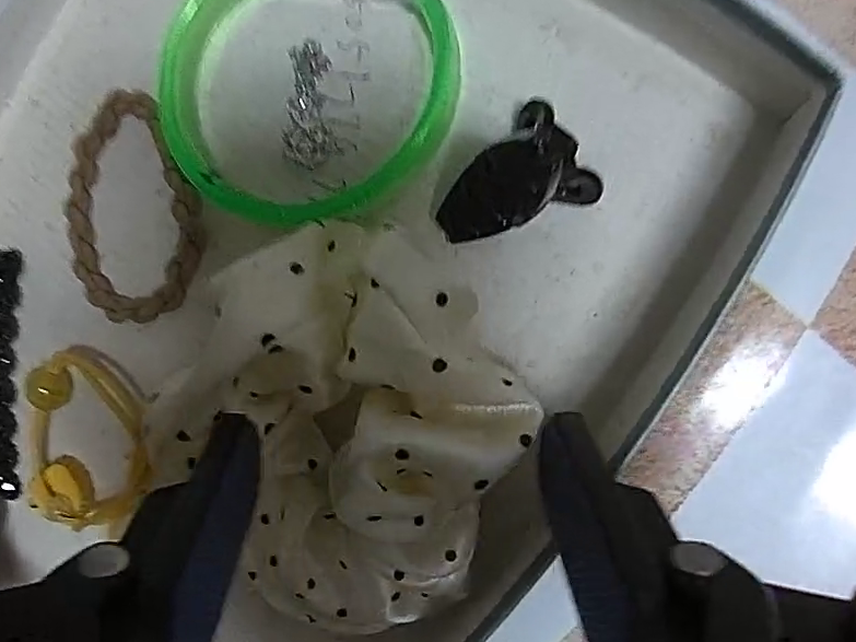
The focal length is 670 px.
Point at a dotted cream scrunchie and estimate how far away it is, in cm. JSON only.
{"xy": [344, 342], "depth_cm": 12.1}
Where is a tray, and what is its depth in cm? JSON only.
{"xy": [696, 109], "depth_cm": 14.9}
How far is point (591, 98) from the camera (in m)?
0.154
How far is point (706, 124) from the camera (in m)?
0.149
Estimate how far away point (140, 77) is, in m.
0.180
